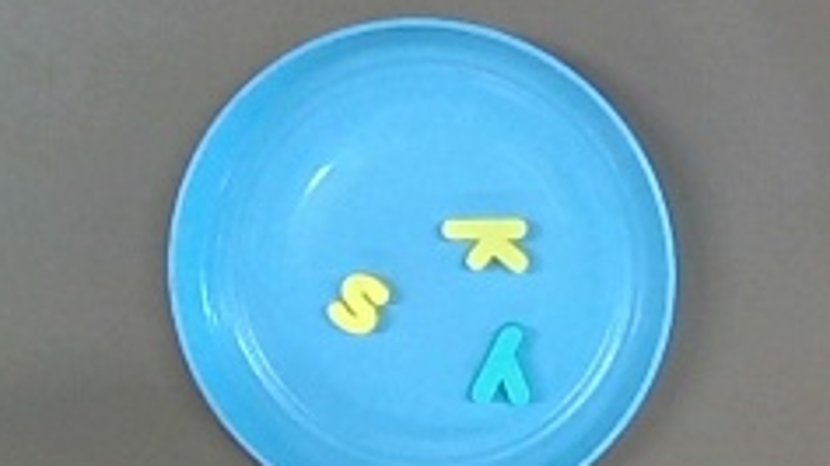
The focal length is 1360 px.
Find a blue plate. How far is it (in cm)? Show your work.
Location: (425, 250)
Endpoints: (169, 269), (674, 269)
Apparent size = 674 - 169 = 505 px
Actual size: about 19.8 cm
Distance = focal length * actual size / apparent size = 1360 * 19.8 / 505 = 53.3 cm
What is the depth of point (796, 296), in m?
0.558
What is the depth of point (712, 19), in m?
0.539
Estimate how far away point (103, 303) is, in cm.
55.7
